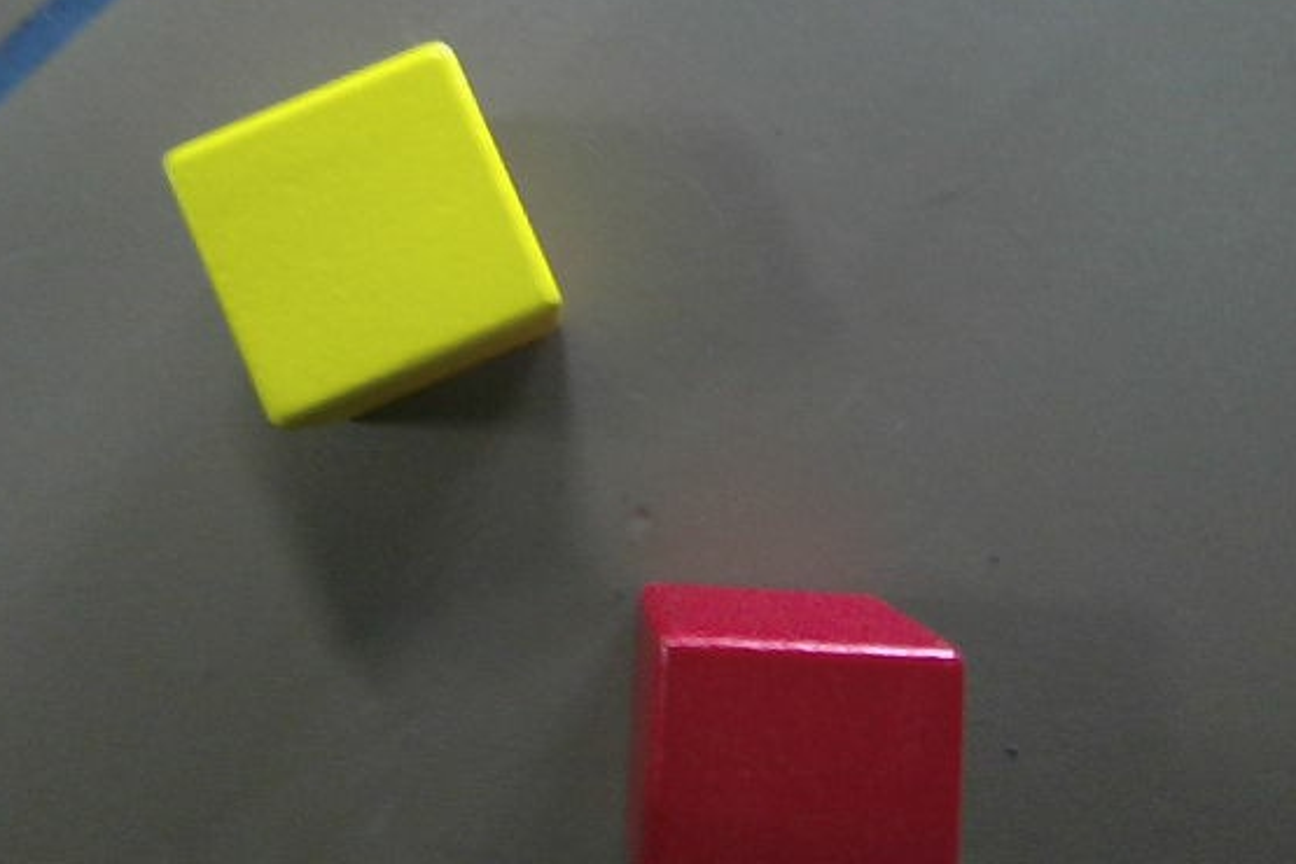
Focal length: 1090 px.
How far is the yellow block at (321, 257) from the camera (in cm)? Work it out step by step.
Physical size ~ 4.9 cm
Edges: (221, 300), (507, 180)
Size in pixels = sqrt((507 - 221)**2 + (300 - 180)**2) = 310 px
Distance from the camera = focal length * physical size / size in pixels = 1090 * 4.9 / 310 = 17.2 cm
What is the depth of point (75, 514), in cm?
21.5
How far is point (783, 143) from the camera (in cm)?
22.7
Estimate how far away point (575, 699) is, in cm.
21.4
